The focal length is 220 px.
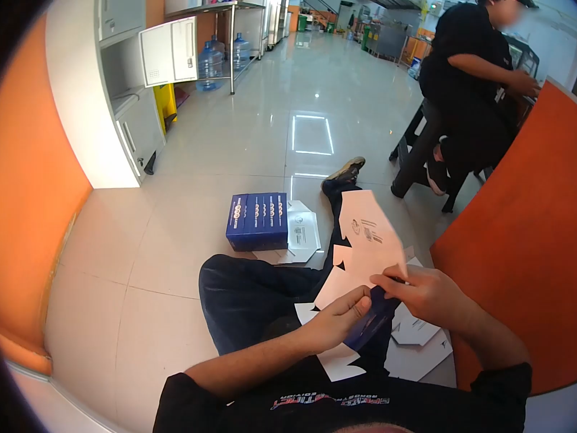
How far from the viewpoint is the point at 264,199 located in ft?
2.60

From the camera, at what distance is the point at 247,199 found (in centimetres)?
79.5

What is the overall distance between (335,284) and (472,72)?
0.86 meters

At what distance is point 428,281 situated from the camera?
22.5 centimetres

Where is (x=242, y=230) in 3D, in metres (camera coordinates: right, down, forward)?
(-0.153, 0.047, 0.718)

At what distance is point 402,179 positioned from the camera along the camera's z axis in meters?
0.96

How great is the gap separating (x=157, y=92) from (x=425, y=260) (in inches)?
68.14

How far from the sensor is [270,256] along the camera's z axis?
30.92 inches

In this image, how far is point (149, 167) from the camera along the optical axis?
1.03m

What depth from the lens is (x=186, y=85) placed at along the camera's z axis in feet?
5.63

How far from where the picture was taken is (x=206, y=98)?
69.54 inches

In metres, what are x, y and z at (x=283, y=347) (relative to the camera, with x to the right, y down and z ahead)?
(-0.011, 0.176, 0.261)

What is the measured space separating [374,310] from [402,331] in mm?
459

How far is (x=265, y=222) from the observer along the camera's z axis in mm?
734

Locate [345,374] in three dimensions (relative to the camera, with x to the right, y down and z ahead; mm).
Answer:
(71, 214, 236)

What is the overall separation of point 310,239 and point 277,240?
15.8 centimetres
